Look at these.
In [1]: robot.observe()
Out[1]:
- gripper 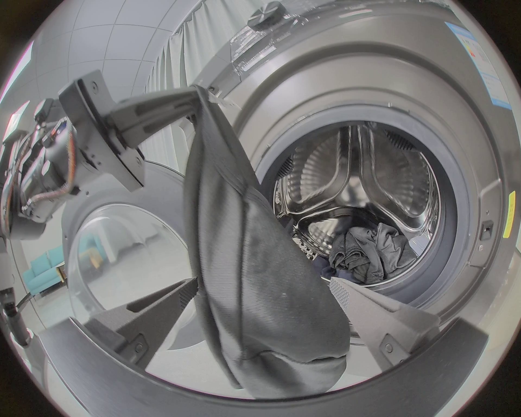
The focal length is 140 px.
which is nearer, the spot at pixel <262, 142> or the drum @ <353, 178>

The spot at pixel <262, 142>, by the look of it.

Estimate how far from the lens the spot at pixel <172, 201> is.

About 21.3 centimetres.

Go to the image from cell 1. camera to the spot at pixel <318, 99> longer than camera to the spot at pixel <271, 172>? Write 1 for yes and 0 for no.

0

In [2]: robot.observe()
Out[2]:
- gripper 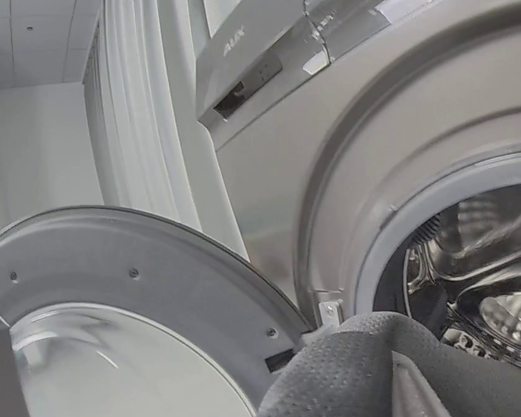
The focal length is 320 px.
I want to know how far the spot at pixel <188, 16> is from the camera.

Its depth is about 133.6 centimetres.

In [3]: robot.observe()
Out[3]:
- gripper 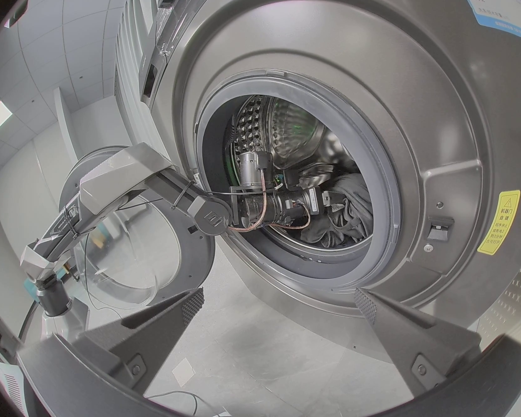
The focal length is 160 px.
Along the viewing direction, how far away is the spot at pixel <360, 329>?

Roughly 22.4 centimetres from the viewpoint.

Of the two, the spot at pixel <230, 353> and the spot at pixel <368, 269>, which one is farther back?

The spot at pixel <230, 353>.

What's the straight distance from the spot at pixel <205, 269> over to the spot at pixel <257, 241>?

Just about 16.5 centimetres.

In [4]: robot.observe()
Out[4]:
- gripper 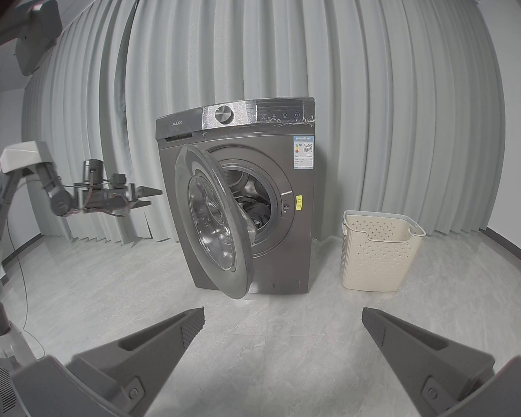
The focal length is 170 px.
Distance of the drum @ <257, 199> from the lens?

Depth: 92.8 centimetres.

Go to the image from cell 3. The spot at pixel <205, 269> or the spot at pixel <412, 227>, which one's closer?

That would be the spot at pixel <412, 227>.

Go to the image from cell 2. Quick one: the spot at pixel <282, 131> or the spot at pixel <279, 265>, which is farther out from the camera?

The spot at pixel <279, 265> is more distant.

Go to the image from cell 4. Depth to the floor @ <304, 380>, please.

I'd say 38.2 centimetres.

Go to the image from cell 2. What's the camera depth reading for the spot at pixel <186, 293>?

28.0 centimetres, roughly.

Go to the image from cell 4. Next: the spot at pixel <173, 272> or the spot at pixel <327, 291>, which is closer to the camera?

The spot at pixel <327, 291> is the nearer one.

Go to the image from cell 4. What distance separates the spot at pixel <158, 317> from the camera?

Depth: 67.2 centimetres.

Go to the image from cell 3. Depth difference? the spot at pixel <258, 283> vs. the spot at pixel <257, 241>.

Just about 10.1 centimetres.

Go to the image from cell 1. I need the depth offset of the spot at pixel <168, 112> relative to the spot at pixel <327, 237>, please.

Approximately -39.3 centimetres.

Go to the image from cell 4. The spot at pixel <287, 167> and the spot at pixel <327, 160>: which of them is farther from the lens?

The spot at pixel <327, 160>.

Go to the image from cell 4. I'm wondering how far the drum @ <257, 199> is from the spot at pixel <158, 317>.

Approximately 79.4 centimetres.

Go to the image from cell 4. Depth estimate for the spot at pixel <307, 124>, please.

Maybe 51.0 centimetres.

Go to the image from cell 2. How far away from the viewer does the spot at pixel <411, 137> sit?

18.2 centimetres, roughly.

